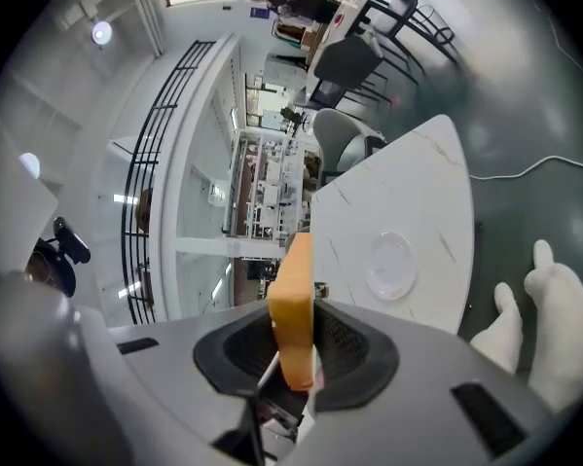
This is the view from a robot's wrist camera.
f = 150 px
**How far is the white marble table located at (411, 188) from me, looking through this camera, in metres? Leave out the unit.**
0.230

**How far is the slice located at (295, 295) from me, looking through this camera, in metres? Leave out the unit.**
0.081

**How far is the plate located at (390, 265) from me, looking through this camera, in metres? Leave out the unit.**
0.272

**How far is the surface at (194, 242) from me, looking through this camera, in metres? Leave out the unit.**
2.174

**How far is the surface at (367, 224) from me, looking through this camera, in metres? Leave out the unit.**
0.359

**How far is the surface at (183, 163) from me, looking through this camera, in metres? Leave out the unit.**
1.972

